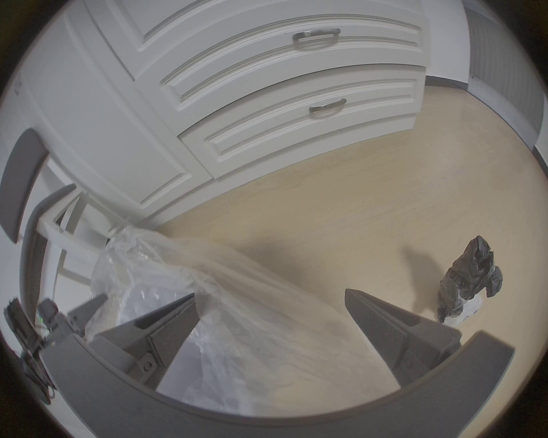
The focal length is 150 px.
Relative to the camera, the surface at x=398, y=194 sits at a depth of 0.31 m.
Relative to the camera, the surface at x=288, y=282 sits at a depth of 0.31 m.
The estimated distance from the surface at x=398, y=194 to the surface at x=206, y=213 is 0.61 m.
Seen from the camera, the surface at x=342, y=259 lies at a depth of 0.30 m.
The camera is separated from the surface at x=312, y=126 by 0.37 m.
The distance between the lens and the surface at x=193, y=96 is 0.25 m.
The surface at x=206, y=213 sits 0.52 m from the camera.
